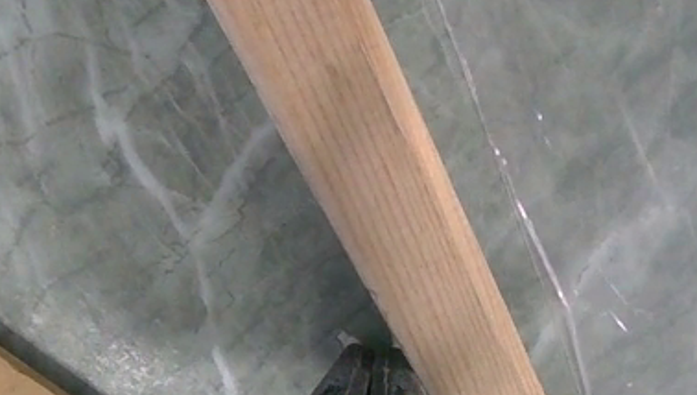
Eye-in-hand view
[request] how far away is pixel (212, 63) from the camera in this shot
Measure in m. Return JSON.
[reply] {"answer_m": 0.123}
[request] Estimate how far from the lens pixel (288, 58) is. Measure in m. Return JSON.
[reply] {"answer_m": 0.116}
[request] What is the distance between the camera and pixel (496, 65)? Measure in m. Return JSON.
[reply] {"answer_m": 0.132}
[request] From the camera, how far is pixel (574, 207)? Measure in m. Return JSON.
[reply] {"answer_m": 0.146}
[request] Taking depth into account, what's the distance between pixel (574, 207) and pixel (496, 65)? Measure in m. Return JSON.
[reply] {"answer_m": 0.032}
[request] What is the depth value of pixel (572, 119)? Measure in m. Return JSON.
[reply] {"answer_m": 0.139}
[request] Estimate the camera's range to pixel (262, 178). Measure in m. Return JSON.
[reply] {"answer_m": 0.132}
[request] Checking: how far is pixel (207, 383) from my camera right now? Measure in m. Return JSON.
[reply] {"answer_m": 0.145}
